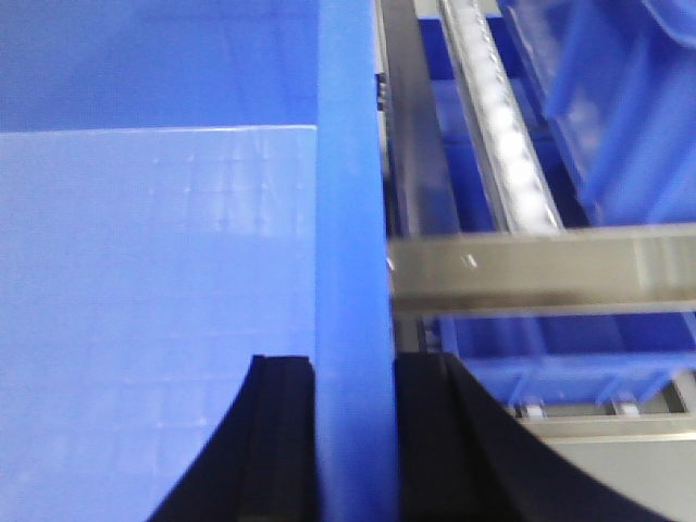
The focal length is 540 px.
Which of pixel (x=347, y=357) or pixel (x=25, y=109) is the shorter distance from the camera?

pixel (x=347, y=357)

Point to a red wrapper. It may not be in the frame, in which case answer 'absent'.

absent

